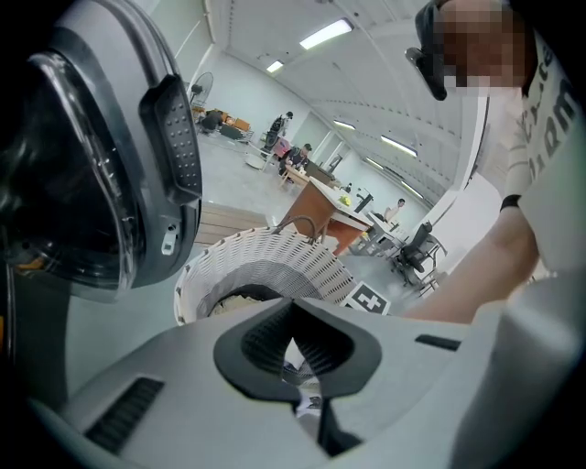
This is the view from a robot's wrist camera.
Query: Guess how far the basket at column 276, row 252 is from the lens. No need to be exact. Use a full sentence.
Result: The camera depth at the basket at column 276, row 252 is 0.4 metres.
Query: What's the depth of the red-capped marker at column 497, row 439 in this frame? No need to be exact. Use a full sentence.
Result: There isn't a red-capped marker in this view.
